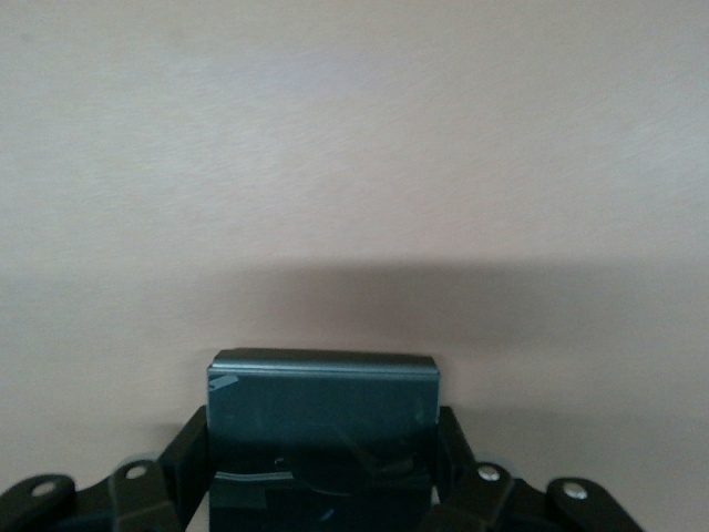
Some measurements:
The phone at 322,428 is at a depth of 0.127 meters.
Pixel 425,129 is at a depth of 0.143 meters.
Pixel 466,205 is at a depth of 0.145 meters.
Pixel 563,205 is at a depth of 0.146 meters.
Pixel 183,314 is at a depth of 0.147 meters.
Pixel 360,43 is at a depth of 0.140 meters.
